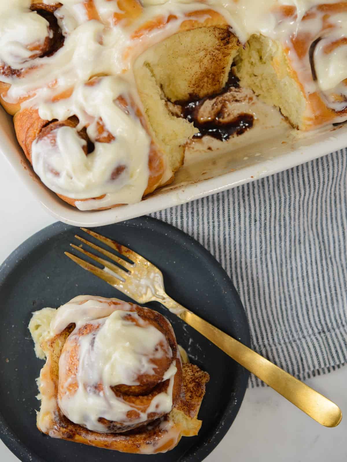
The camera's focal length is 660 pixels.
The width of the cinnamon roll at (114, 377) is 4 in.
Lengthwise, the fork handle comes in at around 5 in.
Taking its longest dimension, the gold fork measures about 7 in.
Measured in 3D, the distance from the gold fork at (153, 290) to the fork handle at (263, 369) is 3 in.
